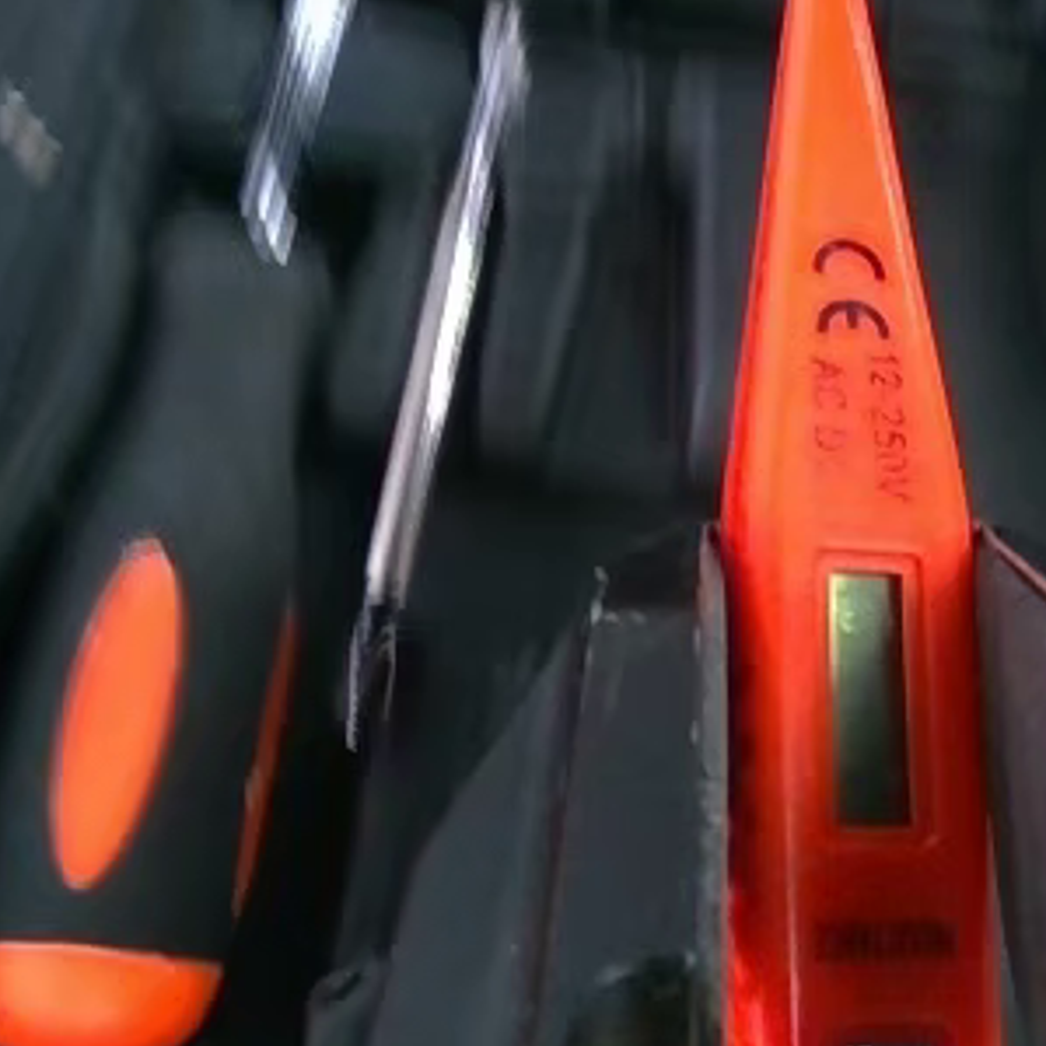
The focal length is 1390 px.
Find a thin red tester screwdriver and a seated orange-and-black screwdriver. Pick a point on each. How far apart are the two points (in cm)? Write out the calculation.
Thin red tester screwdriver: pixel (848, 638), depth ≈ 9.1 cm
Seated orange-and-black screwdriver: pixel (106, 774), depth ≈ 11.5 cm
Gap in the image plane ≈ 6.1 cm
Depth gap = 11.5 − 9.1 = 2.4 cm
Distance = √(gap in the image plane² + depth gap²) = √(6.1² + 2.4²) = 6.6 cm
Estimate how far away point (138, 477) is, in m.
0.124
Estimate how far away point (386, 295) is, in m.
0.143
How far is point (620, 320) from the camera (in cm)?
14.7
